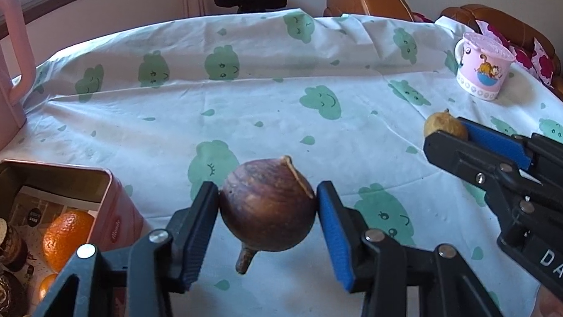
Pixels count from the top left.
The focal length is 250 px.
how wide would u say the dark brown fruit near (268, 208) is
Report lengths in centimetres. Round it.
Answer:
4
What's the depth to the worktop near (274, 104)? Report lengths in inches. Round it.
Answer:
11
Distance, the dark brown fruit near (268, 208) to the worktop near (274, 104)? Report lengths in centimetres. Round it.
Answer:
18
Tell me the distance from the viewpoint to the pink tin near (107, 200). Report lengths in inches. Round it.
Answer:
5
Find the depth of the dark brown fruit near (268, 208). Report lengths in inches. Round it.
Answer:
4
